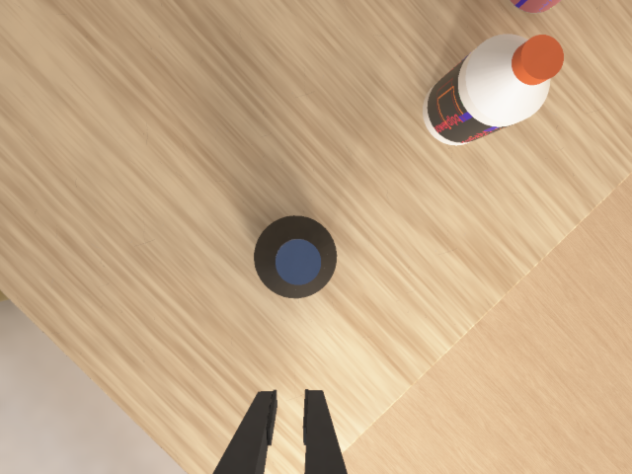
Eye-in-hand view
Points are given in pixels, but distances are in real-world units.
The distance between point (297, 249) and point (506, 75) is 0.194 m.
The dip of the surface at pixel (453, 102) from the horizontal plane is 90 deg.
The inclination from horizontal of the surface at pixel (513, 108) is 56 deg.
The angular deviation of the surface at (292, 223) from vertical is 32 deg.
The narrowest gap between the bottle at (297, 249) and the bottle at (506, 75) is 0.148 m.
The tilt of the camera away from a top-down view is 5 deg.
